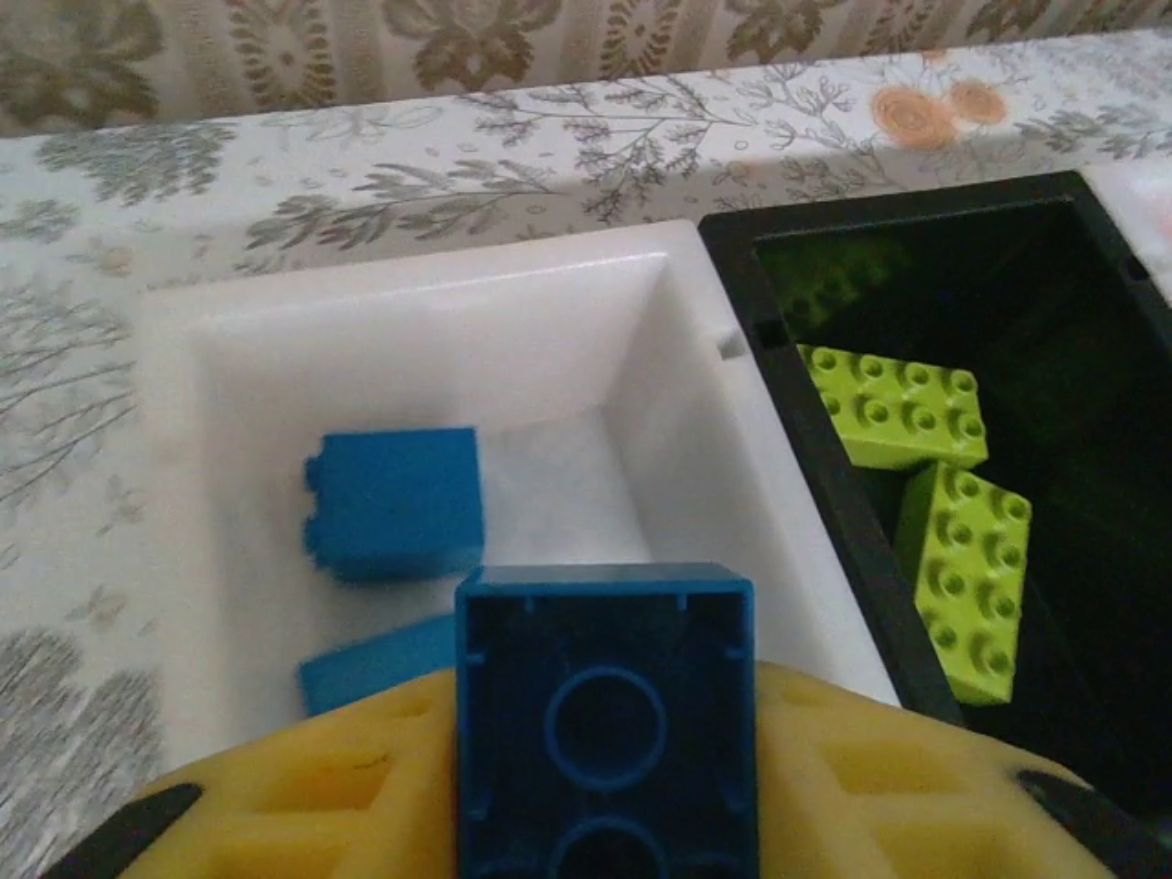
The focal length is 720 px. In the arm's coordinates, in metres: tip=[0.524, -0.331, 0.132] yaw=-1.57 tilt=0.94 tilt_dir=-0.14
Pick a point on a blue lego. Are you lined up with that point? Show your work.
Blue lego: pixel (605, 704)
Spot straight below the gripper: (605, 701)
Error right in the image ~ -0.002 m
Error up in the image ~ -0.002 m
Image right, in the arm's axes = (cos(yaw), sin(yaw)) = (cos(-1.57), sin(-1.57)) = (0.001, -1.000)
Image up, in the arm's axes = (-sin(yaw), cos(yaw)) = (1.000, 0.001)
Move = error right * image right + error up * image up = -0.002 * (0.001, -1.000) + (-0.002) * (1.000, 0.001) = (-0.002, 0.002) m
Goal = tip + move = (0.524, -0.331) + (-0.002, 0.002) = (0.522, -0.329) m
Distance to move = sqrt((-0.002)**2 + 0.002**2) = 0.003 m
Lined up (within 0.02 m)? 0.003 < 0.02, so yes
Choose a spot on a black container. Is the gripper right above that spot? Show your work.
Black container: pixel (916, 200)
Spot straight below the gripper: (605, 701)
Error right in the image ~ 0.089 m
Error up in the image ~ 0.127 m
Image right, in the arm's axes = (cos(yaw), sin(yaw)) = (cos(-1.57), sin(-1.57)) = (0.001, -1.000)
Image up, in the arm's axes = (-sin(yaw), cos(yaw)) = (1.000, 0.001)
Move = error right * image right + error up * image up = 0.089 * (0.001, -1.000) + 0.127 * (1.000, 0.001) = (0.127, -0.089) m
Goal = tip + move = (0.524, -0.331) + (0.127, -0.089) = (0.651, -0.420) m
Distance to move = sqrt(0.127**2 + (-0.089)**2) = 0.155 m
Lined up (within 0.02 m)? 0.155 >= 0.02, so no
